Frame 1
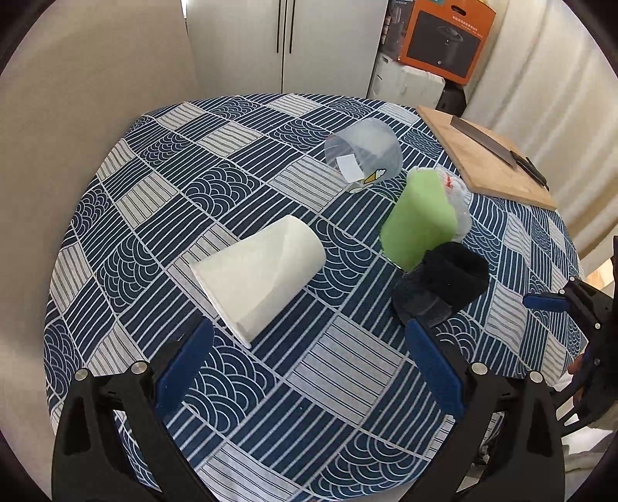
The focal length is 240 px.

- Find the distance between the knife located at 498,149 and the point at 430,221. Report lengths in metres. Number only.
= 0.440
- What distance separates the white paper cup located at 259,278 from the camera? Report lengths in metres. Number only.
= 0.155
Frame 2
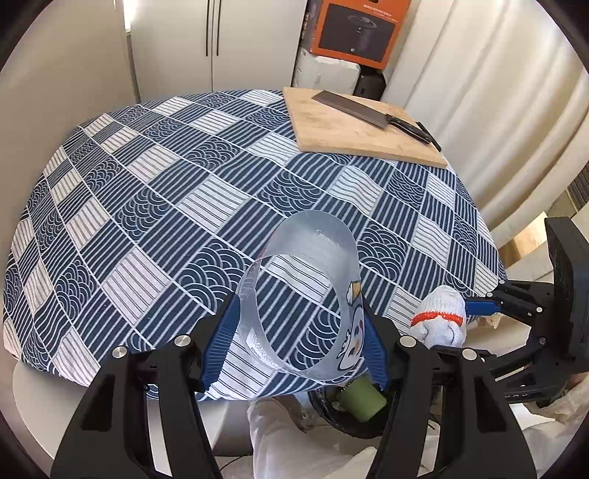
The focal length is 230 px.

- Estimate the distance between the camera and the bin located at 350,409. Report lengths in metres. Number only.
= 0.331
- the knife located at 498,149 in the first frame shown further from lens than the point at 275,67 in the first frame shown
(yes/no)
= no
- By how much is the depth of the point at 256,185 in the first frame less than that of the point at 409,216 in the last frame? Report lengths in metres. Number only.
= 0.066
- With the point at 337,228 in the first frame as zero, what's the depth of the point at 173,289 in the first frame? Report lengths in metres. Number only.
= -0.049
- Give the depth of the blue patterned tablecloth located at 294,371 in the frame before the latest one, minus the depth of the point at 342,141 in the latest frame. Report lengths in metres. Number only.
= -0.200
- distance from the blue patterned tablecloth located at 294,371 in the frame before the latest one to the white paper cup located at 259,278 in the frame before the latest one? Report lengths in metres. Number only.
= 0.083
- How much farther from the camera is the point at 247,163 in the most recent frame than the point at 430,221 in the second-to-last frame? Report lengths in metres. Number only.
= 0.162
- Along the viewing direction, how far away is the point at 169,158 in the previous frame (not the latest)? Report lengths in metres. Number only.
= 0.280
